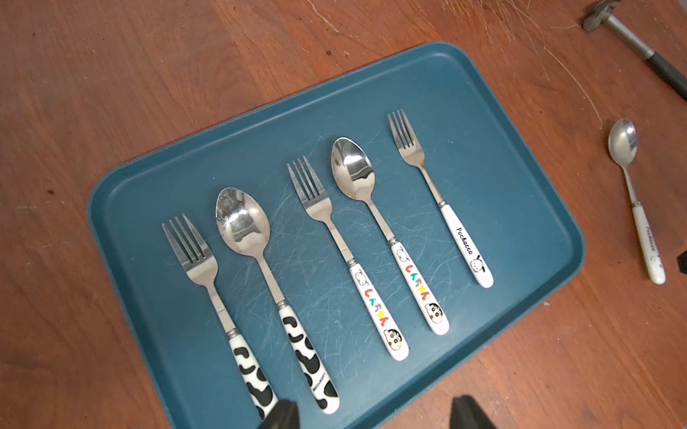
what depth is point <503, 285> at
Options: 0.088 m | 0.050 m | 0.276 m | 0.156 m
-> 0.276 m
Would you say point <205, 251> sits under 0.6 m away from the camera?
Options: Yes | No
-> Yes
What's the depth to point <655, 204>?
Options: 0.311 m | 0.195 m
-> 0.311 m
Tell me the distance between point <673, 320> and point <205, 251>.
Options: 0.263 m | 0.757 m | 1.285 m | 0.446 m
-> 0.446 m
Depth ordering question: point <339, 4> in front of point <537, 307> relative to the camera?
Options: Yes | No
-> No
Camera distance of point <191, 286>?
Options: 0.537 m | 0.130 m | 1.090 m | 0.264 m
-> 0.264 m
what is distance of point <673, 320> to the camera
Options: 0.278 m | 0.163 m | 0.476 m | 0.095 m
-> 0.278 m
